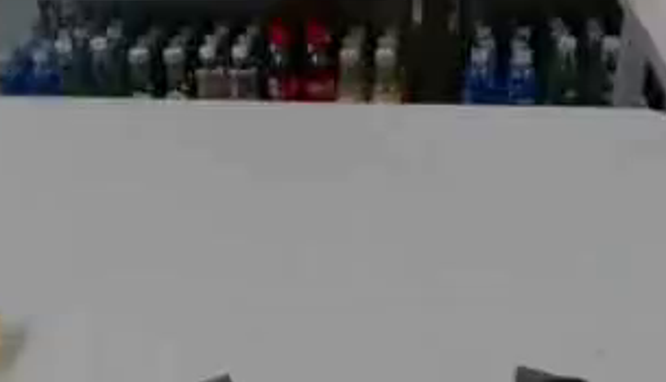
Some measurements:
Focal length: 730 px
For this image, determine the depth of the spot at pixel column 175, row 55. 148.2 cm
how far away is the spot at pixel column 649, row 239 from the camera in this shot 46.0 cm
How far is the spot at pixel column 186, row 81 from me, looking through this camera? 149.5 cm
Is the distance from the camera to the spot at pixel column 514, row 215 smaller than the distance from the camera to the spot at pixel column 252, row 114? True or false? True
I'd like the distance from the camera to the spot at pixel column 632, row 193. 51.1 cm
